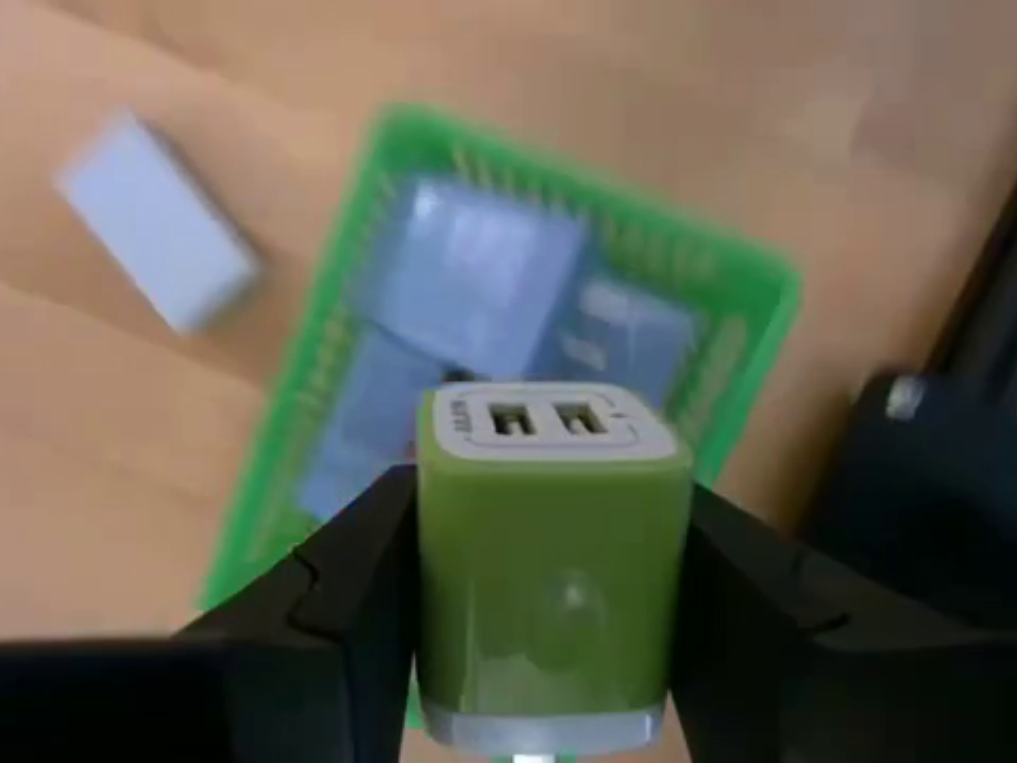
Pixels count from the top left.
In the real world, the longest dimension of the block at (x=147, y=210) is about 6 cm.
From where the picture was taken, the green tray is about 18 cm away.
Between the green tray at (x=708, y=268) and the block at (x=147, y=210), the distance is 17 cm.
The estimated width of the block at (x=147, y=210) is 4 cm.
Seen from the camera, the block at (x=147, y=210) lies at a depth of 22 cm.
